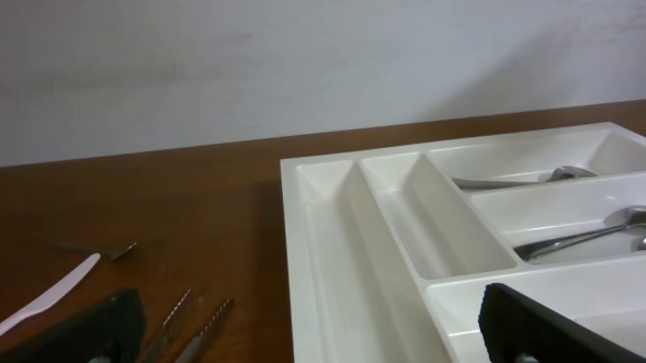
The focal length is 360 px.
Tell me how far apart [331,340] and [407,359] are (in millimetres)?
58

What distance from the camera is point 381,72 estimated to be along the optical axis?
23.33 inches

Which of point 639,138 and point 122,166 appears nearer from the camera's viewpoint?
point 639,138

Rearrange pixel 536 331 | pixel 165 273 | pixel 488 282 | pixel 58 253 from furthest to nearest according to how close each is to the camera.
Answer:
pixel 58 253 > pixel 165 273 > pixel 488 282 > pixel 536 331

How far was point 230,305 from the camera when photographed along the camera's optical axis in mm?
311

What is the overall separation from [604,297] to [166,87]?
0.596 metres

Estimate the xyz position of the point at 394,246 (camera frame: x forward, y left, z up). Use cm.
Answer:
(29.8, -5.9, -5.4)

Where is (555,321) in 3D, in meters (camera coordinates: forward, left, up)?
(0.071, -0.046, -0.028)

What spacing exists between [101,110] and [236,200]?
0.300 metres

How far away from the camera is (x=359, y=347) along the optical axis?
27.2cm

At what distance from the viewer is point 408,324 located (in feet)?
0.899

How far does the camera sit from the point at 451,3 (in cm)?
55.7

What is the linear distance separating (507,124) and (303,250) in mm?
482

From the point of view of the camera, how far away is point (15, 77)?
1.715ft

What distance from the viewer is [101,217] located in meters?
0.439

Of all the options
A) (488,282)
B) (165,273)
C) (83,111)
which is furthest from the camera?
(83,111)

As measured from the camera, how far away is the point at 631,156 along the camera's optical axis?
1.400 feet

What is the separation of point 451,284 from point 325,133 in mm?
410

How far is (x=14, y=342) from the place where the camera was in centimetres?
28.7

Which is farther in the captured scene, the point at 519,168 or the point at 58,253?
the point at 519,168

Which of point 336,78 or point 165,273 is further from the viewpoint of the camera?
point 336,78

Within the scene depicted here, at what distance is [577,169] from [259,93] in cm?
46.5

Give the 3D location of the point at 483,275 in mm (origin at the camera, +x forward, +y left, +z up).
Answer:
(258, -115, -68)
